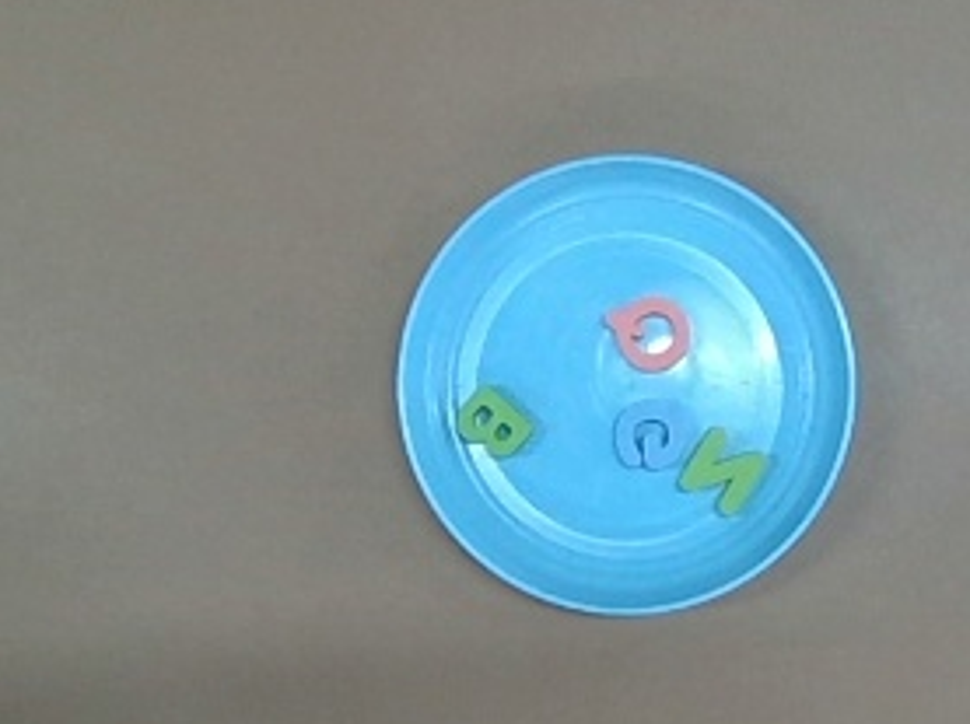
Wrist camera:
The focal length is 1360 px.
How wide is the blue plate, so I know how far to open the claw (meters)? A rough figure will do. 0.20 m
